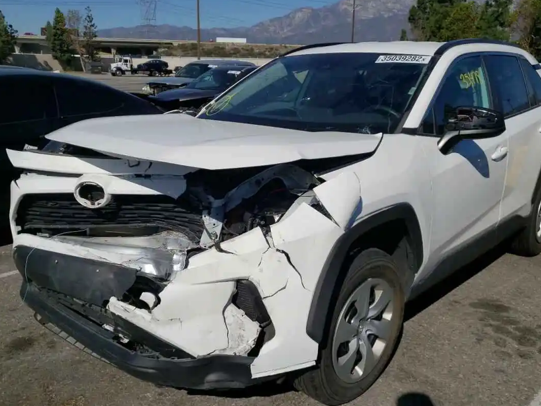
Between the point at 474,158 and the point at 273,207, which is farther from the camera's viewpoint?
the point at 474,158

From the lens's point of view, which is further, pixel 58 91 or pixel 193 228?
pixel 58 91

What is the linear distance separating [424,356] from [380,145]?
1.41 metres

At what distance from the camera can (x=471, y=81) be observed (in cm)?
388

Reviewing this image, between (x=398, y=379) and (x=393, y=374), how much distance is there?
5 cm

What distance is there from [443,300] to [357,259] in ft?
6.13

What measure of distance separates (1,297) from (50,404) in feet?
5.22

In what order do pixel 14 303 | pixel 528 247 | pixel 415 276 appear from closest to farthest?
1. pixel 415 276
2. pixel 14 303
3. pixel 528 247

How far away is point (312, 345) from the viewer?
248 centimetres

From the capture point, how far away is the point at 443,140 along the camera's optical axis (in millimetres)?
3261

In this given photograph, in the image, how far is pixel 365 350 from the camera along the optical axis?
9.76 feet

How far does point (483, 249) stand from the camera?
4029mm

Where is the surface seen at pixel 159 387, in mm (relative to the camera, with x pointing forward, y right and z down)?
(3185, -611, 1019)

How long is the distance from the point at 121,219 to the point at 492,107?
2755mm

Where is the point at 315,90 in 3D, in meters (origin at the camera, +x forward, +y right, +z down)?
(3.83, 0.30, -0.75)

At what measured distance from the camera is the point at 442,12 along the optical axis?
62.9 meters

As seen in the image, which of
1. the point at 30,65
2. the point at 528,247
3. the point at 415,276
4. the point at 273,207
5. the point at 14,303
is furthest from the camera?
the point at 30,65

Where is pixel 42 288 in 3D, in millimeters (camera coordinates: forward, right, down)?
(2899, -1129, 423)

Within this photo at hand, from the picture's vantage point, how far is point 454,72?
3.68 m

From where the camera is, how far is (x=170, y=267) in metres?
2.39

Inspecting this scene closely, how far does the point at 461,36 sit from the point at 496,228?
50.8 m

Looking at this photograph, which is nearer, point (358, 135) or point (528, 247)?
point (358, 135)

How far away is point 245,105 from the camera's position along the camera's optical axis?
401 cm
